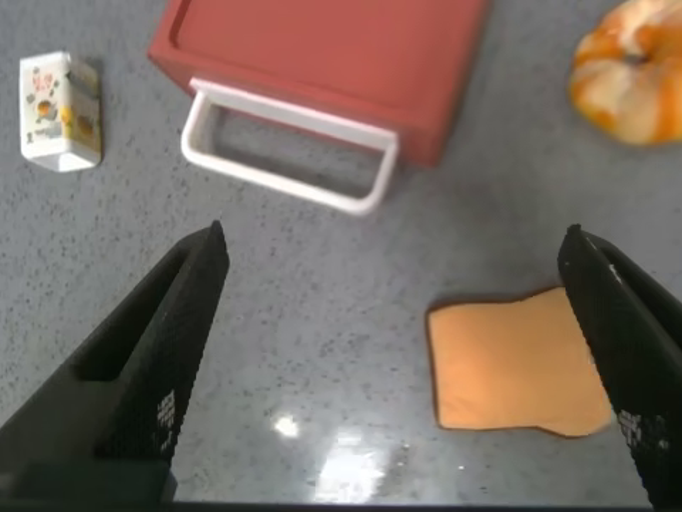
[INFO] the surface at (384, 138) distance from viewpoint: 295 mm
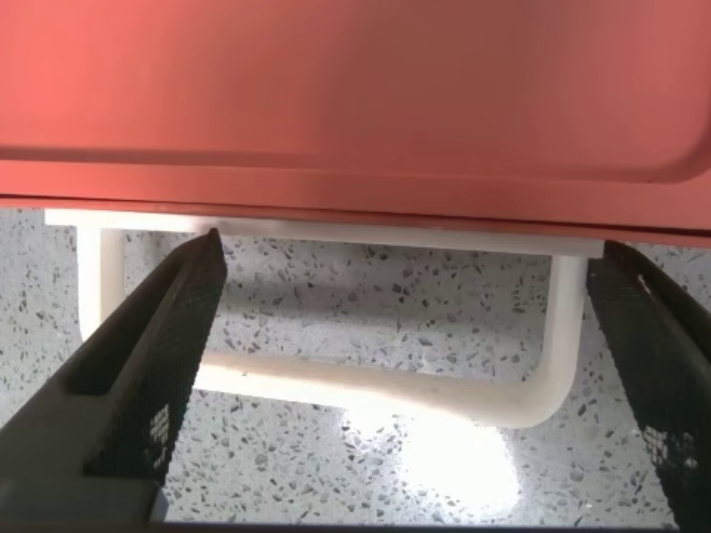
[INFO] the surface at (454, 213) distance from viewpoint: 88 mm
